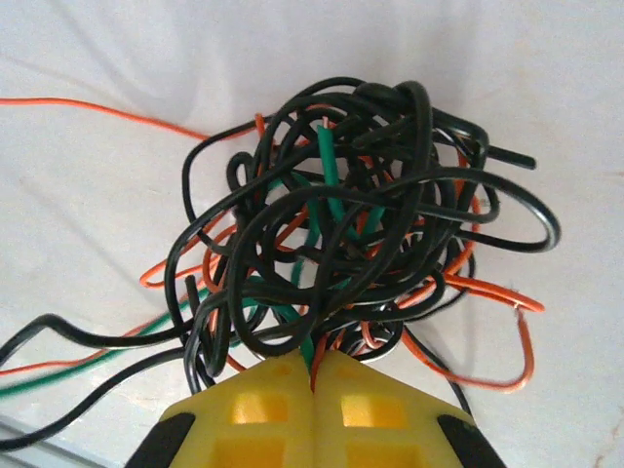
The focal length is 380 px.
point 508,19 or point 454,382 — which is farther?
point 454,382

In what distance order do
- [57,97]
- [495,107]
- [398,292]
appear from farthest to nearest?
[57,97], [495,107], [398,292]

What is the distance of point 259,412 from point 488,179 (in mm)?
63

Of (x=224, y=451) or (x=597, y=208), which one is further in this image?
(x=597, y=208)

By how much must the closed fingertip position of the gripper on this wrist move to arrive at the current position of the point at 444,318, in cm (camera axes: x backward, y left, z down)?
(-3.6, -4.4, -0.5)

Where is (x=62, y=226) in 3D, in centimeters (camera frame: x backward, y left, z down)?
(-15.3, 10.0, -0.3)

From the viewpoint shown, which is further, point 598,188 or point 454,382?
point 454,382

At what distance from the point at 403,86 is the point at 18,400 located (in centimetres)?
25.3

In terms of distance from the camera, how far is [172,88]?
0.12m

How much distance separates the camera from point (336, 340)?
0.10 metres

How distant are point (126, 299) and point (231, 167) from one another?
0.09m

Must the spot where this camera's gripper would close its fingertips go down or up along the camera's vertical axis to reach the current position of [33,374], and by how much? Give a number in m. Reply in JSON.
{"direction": "down", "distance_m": 0.039}

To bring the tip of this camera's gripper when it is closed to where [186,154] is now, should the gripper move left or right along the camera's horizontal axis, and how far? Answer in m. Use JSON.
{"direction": "left", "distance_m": 0.043}

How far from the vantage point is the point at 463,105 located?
0.10m

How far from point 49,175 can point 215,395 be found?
123 millimetres

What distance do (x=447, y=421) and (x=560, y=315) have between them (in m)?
0.08

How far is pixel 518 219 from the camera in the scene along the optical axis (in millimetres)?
111

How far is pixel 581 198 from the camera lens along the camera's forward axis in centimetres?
10.5

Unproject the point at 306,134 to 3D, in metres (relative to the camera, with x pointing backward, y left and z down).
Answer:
(-0.095, 0.001, -0.025)

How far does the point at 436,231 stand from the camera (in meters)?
0.08

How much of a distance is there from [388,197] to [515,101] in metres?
0.05

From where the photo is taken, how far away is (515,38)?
0.311 ft

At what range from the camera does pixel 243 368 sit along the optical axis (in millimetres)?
153

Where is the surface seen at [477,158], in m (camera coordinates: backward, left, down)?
(-0.088, -0.039, -0.017)

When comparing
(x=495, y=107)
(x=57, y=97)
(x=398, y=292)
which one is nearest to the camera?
(x=398, y=292)

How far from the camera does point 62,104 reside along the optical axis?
131 millimetres

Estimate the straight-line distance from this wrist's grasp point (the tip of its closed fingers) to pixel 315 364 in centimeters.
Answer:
1.3
